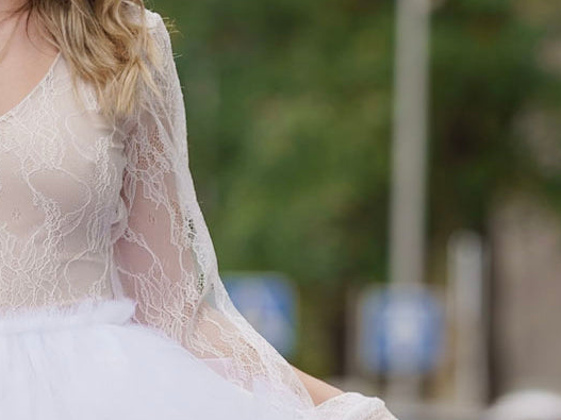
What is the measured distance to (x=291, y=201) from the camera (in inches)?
1317

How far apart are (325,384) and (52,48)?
24.0 inches

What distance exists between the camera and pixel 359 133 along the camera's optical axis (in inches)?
1353

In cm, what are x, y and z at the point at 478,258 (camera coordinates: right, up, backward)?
(310, -77, -4453)

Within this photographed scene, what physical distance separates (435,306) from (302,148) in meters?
3.25

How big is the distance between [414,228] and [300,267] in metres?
1.43

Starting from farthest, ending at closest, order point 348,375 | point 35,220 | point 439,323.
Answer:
point 348,375 → point 439,323 → point 35,220

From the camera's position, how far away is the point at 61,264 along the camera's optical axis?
3.81m

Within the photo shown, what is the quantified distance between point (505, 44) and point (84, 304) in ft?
103

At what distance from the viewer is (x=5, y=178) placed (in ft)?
12.4

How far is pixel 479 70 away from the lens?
35.1 metres

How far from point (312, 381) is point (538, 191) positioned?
31.5 meters

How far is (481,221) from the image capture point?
1429 inches

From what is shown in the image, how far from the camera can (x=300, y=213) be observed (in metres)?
33.4

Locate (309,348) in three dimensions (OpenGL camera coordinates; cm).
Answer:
(41, -198, -4040)

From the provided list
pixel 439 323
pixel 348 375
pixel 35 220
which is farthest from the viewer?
pixel 348 375

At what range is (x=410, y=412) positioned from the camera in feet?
68.0

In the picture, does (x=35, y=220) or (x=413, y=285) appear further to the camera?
(x=413, y=285)

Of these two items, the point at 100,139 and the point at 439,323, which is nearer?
the point at 100,139

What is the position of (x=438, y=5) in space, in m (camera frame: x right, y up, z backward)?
(1.99, 2.59, -35.87)

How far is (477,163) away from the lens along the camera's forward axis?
3616 centimetres

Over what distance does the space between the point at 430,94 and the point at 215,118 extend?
2.71m

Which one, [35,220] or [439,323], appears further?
[439,323]
